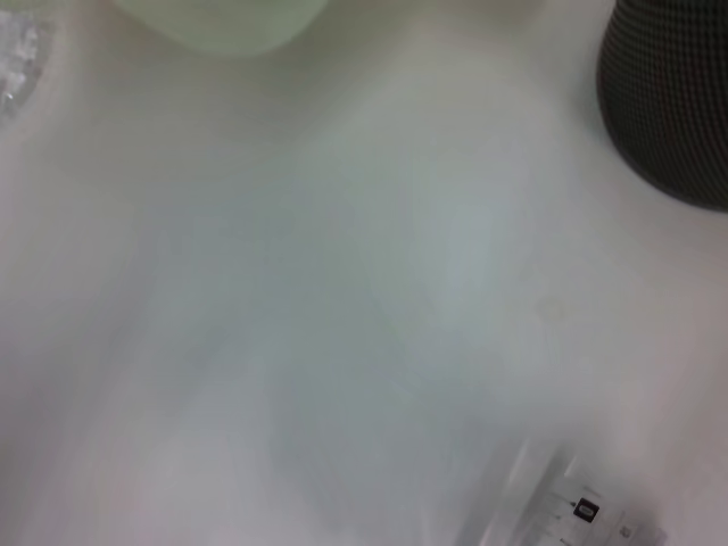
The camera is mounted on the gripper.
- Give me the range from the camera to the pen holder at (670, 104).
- Approximately 5.7 inches.
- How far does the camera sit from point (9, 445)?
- Approximately 9.0 inches.
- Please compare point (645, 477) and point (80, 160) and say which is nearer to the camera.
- Point (645, 477).
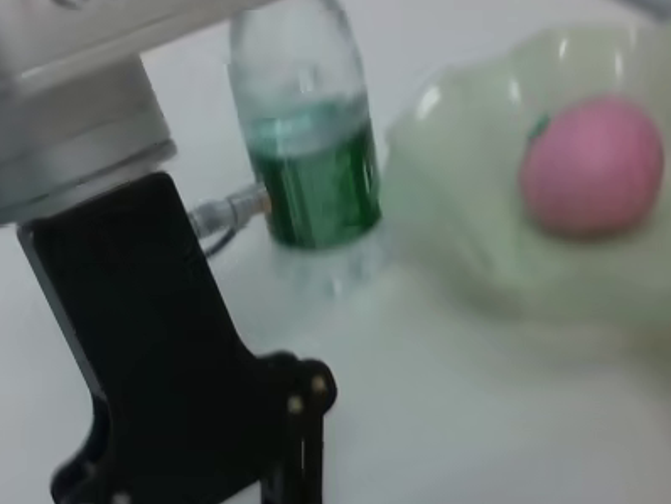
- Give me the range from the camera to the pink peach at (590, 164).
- Approximately 18.5 inches.
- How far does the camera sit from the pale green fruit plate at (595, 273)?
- Approximately 18.8 inches.
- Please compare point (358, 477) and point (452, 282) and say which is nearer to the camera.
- Point (358, 477).
